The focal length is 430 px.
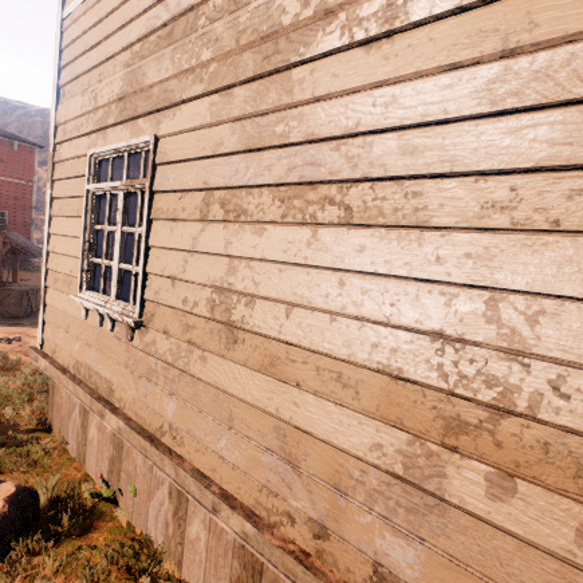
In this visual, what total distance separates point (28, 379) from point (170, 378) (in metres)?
4.86

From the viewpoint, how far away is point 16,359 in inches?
319

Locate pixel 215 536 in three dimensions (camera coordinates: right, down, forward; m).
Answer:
(-0.52, 1.70, 2.94)

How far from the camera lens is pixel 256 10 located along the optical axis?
259 cm

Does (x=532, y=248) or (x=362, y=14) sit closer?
(x=532, y=248)

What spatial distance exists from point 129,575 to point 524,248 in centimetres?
354

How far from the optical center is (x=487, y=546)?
1.55 metres

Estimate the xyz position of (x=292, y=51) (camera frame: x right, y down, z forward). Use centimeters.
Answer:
(1, -130, 237)

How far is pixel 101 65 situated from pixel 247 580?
15.3ft

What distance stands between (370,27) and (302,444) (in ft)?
6.75

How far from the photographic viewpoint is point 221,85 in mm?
2821

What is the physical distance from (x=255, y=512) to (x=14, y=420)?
4.76m

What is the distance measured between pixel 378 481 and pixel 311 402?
0.50 metres

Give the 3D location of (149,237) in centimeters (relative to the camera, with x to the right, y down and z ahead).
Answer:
(-114, -43, 348)

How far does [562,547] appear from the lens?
4.51ft

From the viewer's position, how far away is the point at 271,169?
2.46 metres

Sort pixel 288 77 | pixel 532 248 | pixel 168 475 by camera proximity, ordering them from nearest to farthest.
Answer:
pixel 532 248 → pixel 288 77 → pixel 168 475

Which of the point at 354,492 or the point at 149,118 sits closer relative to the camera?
the point at 354,492

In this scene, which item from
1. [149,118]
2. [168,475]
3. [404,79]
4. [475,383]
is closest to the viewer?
[475,383]

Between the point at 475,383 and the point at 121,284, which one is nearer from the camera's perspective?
the point at 475,383

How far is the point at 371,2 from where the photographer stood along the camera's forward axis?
6.61 feet

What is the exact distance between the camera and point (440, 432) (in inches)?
66.5

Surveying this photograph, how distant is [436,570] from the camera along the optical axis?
66.5 inches
